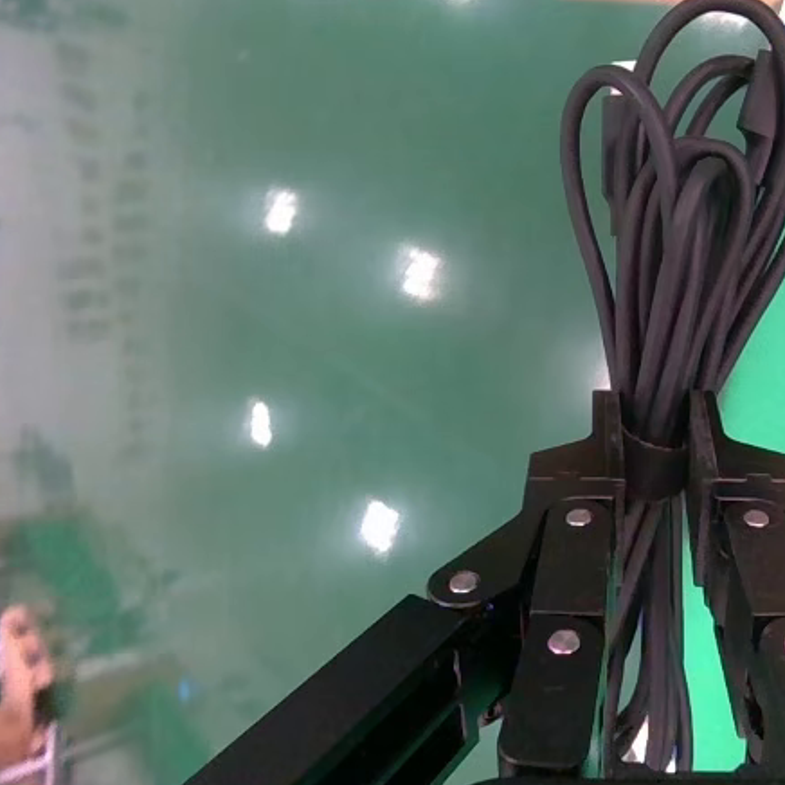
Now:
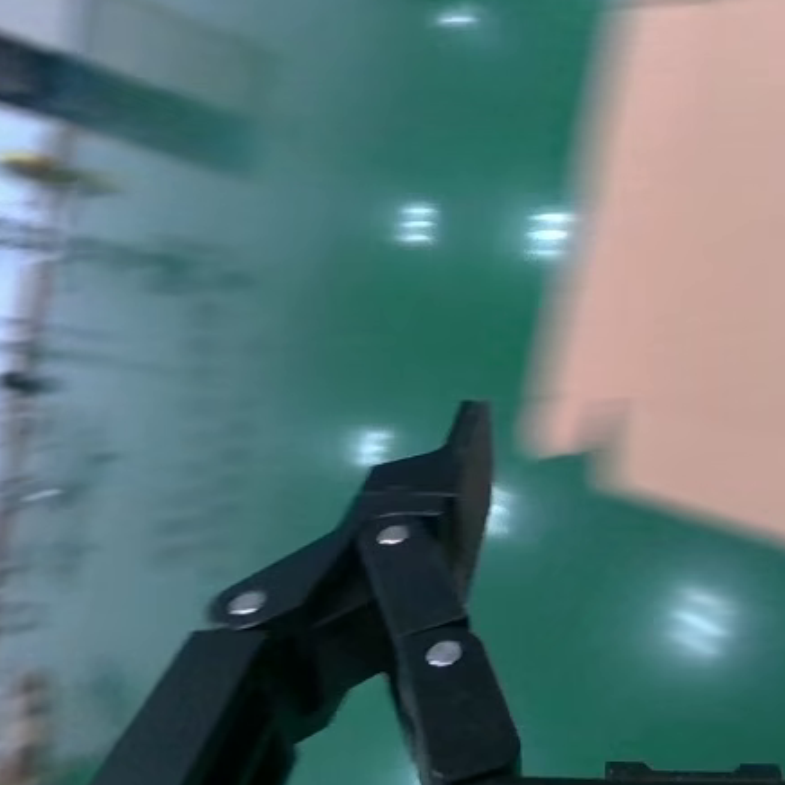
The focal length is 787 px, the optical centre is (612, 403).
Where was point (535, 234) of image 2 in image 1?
out of view
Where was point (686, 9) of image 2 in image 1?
out of view
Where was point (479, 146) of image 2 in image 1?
out of view
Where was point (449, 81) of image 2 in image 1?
out of view
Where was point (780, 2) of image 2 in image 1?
out of view
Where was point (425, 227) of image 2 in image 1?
out of view
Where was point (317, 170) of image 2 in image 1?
out of view
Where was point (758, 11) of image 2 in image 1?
out of view
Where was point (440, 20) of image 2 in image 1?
out of view
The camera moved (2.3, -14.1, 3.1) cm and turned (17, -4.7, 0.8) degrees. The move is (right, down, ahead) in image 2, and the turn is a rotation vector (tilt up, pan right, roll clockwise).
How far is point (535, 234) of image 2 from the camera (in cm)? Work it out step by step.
In image 1: out of view, so can't triangulate
Depth ≈ 54.6 cm
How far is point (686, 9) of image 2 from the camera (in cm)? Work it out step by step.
In image 1: out of view, so can't triangulate
Depth ≈ 43.3 cm
